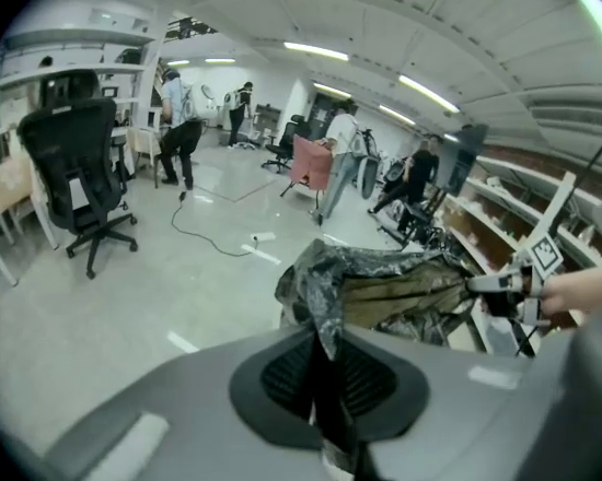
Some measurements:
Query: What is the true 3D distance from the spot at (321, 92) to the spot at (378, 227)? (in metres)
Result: They're about 4.684 metres apart.
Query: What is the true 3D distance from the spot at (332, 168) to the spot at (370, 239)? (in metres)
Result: They're about 1.097 metres apart.
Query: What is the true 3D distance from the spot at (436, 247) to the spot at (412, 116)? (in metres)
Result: They're about 4.230 metres apart.
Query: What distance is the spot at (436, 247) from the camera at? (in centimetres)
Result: 215.4 centimetres or so.
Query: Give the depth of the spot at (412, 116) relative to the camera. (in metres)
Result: Around 3.567 metres.
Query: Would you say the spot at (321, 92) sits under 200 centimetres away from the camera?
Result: No
